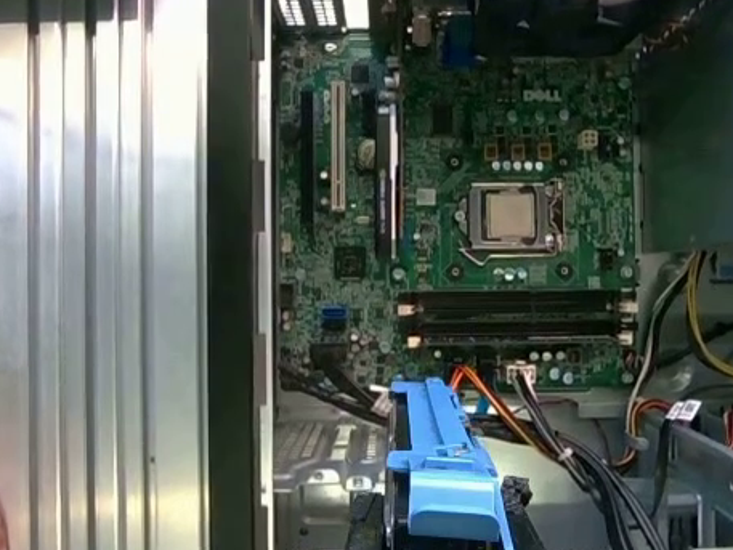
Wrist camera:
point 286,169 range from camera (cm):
43.2
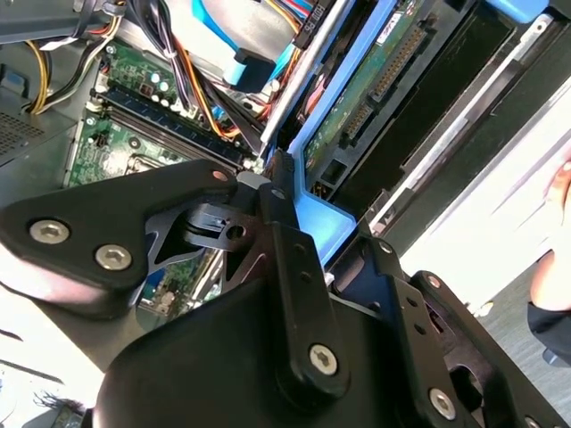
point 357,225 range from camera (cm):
13.6
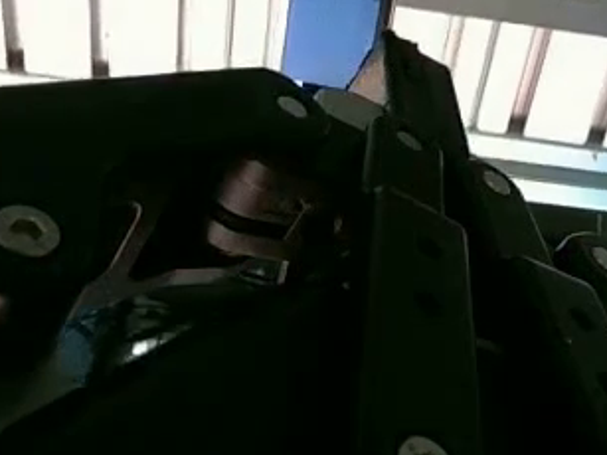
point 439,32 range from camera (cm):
34.2
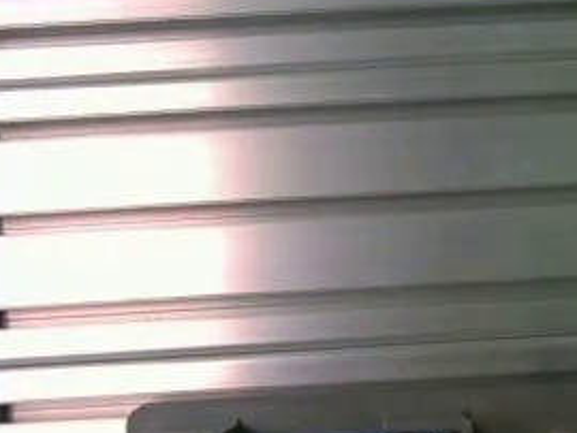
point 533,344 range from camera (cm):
34.8
